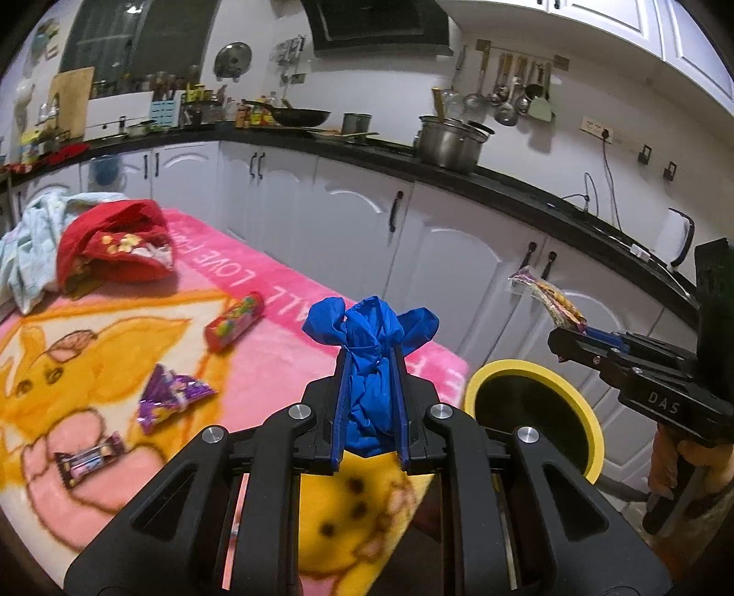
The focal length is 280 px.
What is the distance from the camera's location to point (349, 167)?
0.858 m

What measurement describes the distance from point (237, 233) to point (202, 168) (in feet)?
1.432

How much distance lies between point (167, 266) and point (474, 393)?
1.516 feet

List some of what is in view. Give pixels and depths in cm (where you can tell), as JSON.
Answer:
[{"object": "red candy tube", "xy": [235, 321], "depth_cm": 28.3}, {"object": "crumpled blue glove", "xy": [369, 349], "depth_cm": 11.2}, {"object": "yellow-rimmed bin", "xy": [541, 400], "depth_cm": 42.2}, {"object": "chocolate bar", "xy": [90, 461]}, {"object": "purple wrapper", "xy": [170, 397], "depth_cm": 18.7}, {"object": "pink blanket", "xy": [285, 349], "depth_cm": 30.5}]

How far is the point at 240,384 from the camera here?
0.248 m

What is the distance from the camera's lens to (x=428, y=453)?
0.203 feet

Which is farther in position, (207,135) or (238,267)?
(207,135)

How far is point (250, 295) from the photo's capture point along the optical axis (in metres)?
0.320

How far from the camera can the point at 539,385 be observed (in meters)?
0.422

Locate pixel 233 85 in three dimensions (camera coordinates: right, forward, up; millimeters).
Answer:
(-988, 1503, 1528)

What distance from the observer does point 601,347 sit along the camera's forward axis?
0.128m

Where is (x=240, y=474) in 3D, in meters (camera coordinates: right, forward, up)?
(-0.035, 0.060, -0.050)

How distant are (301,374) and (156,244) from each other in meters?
0.284

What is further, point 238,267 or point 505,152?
point 505,152

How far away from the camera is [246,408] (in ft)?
0.744

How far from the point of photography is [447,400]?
28.8 cm

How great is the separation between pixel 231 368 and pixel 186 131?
5.232ft

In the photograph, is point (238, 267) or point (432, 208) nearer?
point (238, 267)
